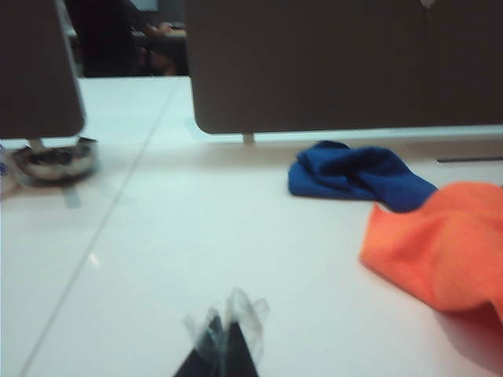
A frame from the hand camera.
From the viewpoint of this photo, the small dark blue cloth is 51 centimeters away.
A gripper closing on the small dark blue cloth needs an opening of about 8 centimeters.
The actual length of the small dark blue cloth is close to 20 centimeters.
